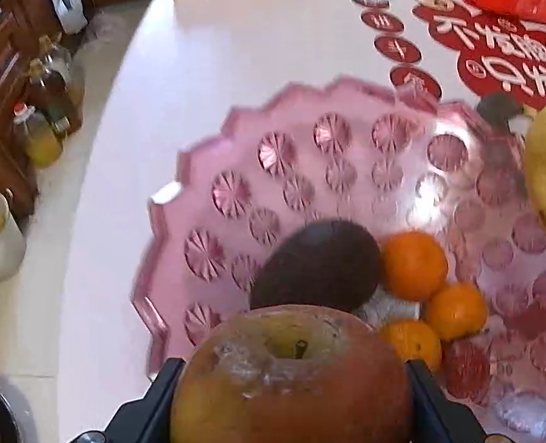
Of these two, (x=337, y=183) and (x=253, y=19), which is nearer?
(x=337, y=183)

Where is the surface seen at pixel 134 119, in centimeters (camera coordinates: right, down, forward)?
(-12.7, -9.6, 33.6)

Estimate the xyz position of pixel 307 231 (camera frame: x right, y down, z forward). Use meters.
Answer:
(0.019, 0.005, 0.212)

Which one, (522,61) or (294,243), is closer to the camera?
(294,243)

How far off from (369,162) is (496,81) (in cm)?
26.6

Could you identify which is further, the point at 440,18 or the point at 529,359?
the point at 440,18

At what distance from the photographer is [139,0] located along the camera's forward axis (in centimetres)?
185.1

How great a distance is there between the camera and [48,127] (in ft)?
3.990

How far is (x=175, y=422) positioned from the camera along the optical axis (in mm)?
82

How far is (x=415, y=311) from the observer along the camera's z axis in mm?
234

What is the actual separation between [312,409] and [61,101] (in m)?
1.508

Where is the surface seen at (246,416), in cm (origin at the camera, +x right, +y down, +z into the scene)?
(-0.6, 4.1, 7.5)

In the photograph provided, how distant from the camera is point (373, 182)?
0.271 meters

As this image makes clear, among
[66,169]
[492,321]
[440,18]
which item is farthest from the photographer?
[66,169]

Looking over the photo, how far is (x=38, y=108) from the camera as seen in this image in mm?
1191

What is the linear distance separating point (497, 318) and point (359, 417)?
20.0 centimetres

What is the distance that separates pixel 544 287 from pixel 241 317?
0.704 ft

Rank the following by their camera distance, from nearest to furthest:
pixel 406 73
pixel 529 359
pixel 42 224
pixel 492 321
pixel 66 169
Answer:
pixel 529 359
pixel 492 321
pixel 406 73
pixel 42 224
pixel 66 169

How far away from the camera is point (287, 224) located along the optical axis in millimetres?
255

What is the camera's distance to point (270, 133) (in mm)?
250

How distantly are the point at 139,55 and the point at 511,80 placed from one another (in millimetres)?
442

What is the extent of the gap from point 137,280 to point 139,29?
38.5 centimetres

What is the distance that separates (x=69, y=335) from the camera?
0.229 meters
